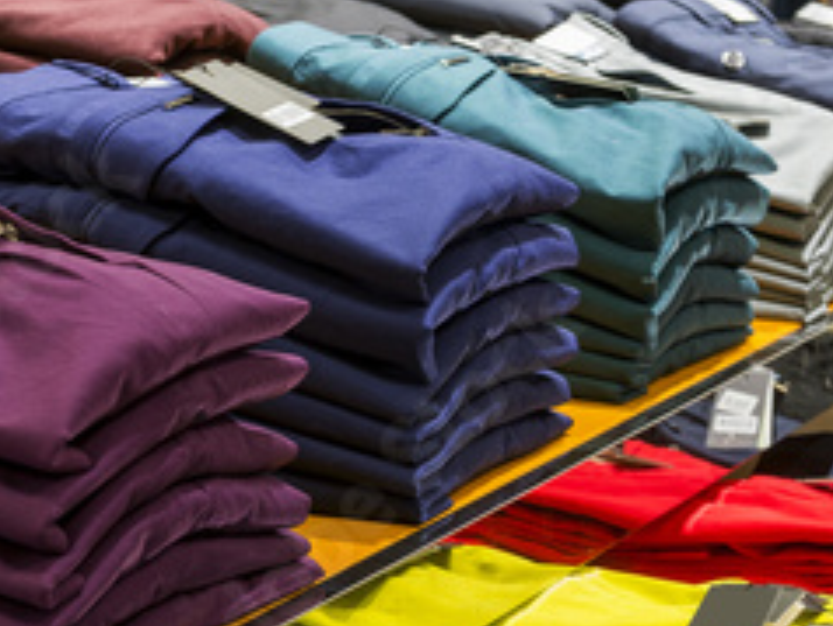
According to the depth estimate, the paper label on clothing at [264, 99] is 5.4 ft from the camera.
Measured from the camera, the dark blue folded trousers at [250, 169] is 5.2 ft away.
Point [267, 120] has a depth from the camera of 5.3 ft.
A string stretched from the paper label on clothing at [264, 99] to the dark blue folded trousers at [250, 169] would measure 0.3 ft.
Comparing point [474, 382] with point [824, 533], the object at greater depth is point [824, 533].
